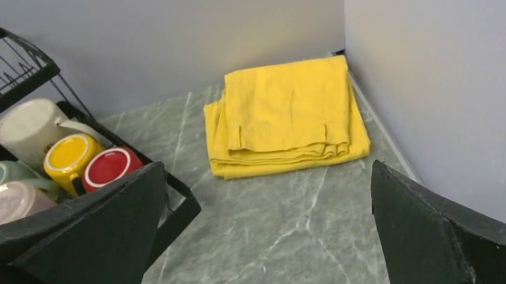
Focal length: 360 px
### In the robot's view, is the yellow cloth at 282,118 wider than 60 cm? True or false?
false

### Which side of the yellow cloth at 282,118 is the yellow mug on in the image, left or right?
left

